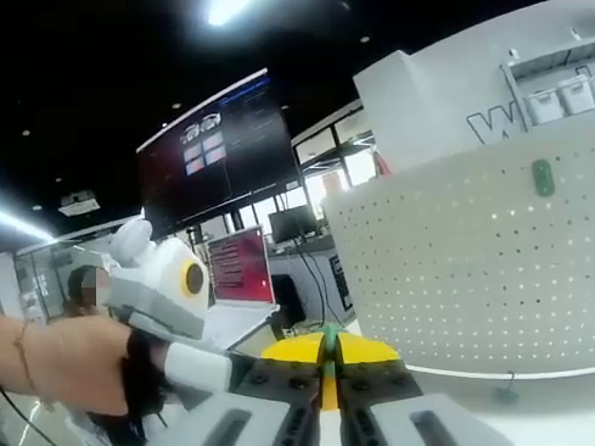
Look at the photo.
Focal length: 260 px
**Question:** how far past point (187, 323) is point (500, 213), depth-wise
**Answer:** 8.5 cm

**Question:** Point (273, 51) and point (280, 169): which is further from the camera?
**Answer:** Point (273, 51)

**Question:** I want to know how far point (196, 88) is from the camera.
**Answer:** 244.2 cm

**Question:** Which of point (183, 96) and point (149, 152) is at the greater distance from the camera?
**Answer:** Point (183, 96)

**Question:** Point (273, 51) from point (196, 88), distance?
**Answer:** 94.1 cm

